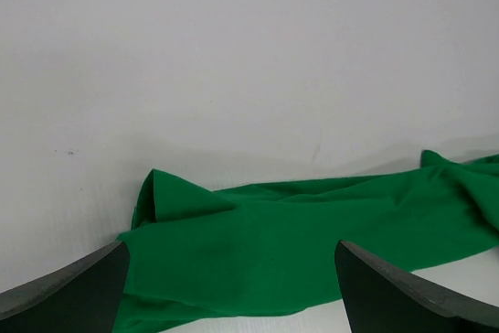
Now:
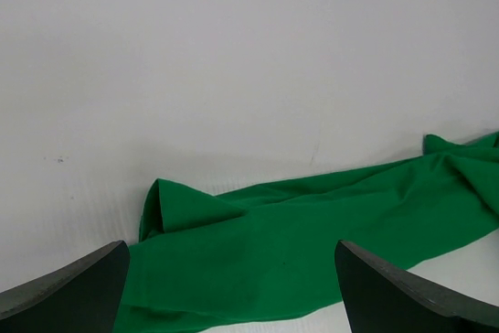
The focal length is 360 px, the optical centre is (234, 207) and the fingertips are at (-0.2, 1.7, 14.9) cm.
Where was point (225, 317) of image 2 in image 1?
[211, 309]
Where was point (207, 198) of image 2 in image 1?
[201, 191]
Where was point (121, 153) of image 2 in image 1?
[120, 146]
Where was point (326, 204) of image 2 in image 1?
[321, 204]
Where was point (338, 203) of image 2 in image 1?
[333, 204]
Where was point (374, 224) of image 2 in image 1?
[369, 228]
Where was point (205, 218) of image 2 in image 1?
[197, 209]
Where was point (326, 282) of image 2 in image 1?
[315, 281]
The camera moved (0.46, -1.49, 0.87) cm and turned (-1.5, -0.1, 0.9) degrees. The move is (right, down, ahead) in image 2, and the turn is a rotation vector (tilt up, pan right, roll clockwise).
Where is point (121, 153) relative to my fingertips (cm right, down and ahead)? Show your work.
Same point in image 1: (120, 146)
Lens distortion: small
Corrected for the turn = (120, 146) rotated by (1.5, 0.1, -0.9) degrees = (119, 138)
Shift in y = 138 − 153 = -15 px
Pixels from centre = 138 − 207 = -69 px
Depth = (focal length × move down − pixels from centre × move ahead) / shift = (360 × (-1.49) − (-69) × 0.87) / (-15) = (-536.4 − (-60.03)) / (-15) = -476.37 / (-15) = 31.8 cm
Right of the camera = (x − centre x) × depth / focal length = (121 − 234) × 31.8 / 360 = -10.0 cm
Down from the camera = (y − centre y) × depth / focal length = (153 − 207) × 31.8 / 360 = -4.8 cm
From the fingertips = (right, down, depth) − fingertips = (-10.0, -4.8, 31.8) − (-0.2, 1.7, 14.9) = (-9.8, -6.5, 16.9) cm
Would the fingertips close on that exact spot? no
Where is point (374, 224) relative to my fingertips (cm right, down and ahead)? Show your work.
Same point in image 1: (369, 228)
Lens distortion: small
Corrected for the turn = (369, 228) rotated by (1.5, 0.1, -0.9) degrees = (370, 216)
Shift in y = 216 − 224 = -8 px, too small to triangulate
Estimated depth ≈ 33.3 cm
Right of the camera = (x − centre x) × depth / focal length = (374 − 234) × 33.3 / 360 = 12.9 cm
Down from the camera = (y − centre y) × depth / focal length = (224 − 207) × 33.3 / 360 = 1.6 cm
From the fingertips = (right, down, depth) − fingertips = (12.9, 1.6, 33.3) − (-0.2, 1.7, 14.9) = (13.1, -0.1, 18.4) cm
Would the fingertips close on that exact spot? no
